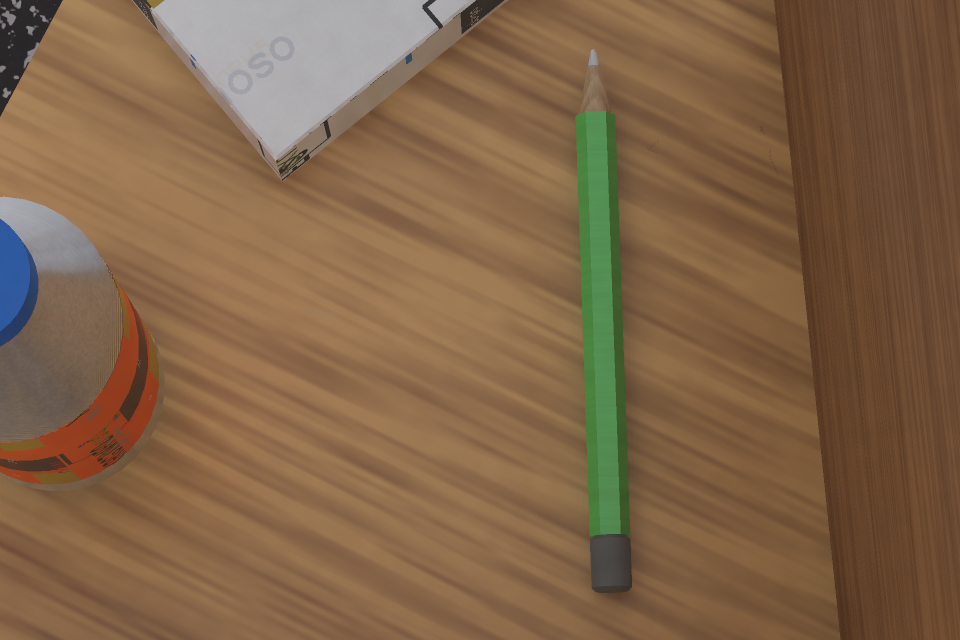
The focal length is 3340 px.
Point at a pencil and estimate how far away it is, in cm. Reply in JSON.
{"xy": [603, 338], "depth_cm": 86.4}
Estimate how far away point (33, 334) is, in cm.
73.6
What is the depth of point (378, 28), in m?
0.861
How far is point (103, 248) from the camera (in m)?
0.880
